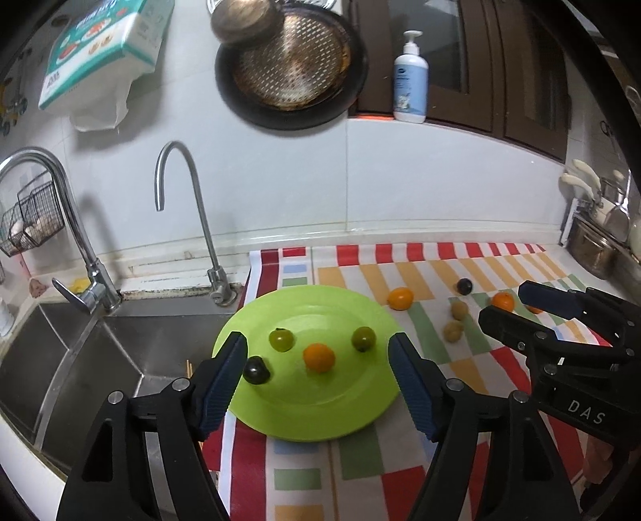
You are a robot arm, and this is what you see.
Checking: how far is the point at (292, 455) from my camera right now?
Roughly 17.7 centimetres from the viewpoint.
Let me know how far beyond the point at (448, 330) the point at (262, 183) sits along the viewing direction.
Estimated 11.5 centimetres.
Camera-to-point at (243, 403) range?
Somewhere near 20.8 centimetres.
What is the distance between the camera and the point at (379, 327)?
Estimated at 29.0 centimetres.
Please report the distance between the lens and the point at (355, 377).
24.5 centimetres from the camera.
Give me the range from the camera to the point at (215, 101).
29.5 centimetres from the camera.
Based on this photo, what's the distance between the point at (379, 327) and the point at (292, 455)?
Around 18.0 centimetres.
